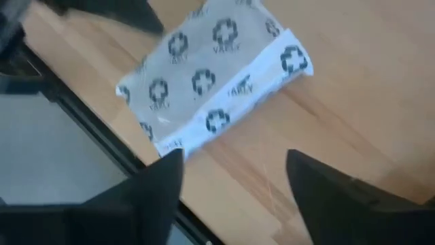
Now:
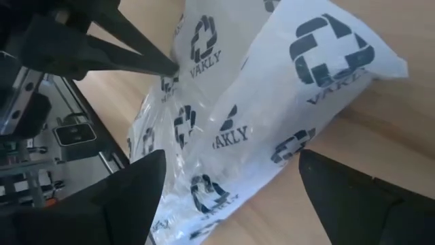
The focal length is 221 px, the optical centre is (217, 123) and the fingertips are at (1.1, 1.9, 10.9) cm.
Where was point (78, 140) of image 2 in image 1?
[19, 73]
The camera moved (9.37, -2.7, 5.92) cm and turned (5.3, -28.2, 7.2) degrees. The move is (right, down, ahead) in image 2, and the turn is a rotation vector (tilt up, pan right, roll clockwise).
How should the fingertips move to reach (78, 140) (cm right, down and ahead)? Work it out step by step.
In image 1: (19, 73)
Lens distortion: small
With the camera's turn undone = (19, 73) rotated by (-5.3, 28.2, -7.2) degrees = (162, 117)
Shift in x = 162 - 78 = 84 px
Pixels from centre = 162 - 217 = -55 px
Depth = (focal length × move right - pixels from centre × move ahead) / shift = (221 × 9.37 - (-55) × 5.92) / 84 = (2070.77 - (-325.6)) / 84 = 2396.37 / 84 = 28.5 cm
Right of the camera = (x - centre x) × depth / focal length = (78 - 217) × 28.5 / 221 = -17.9 cm
Down from the camera = (y - centre y) × depth / focal length = (140 - 123) × 28.5 / 221 = 2.2 cm
From the fingertips = (right, down, depth) - fingertips = (-17.9, 2.2, 28.5) - (1.1, 1.9, 10.9) = (-19.0, 0.3, 17.6) cm
Is that point where the fingertips would close? no
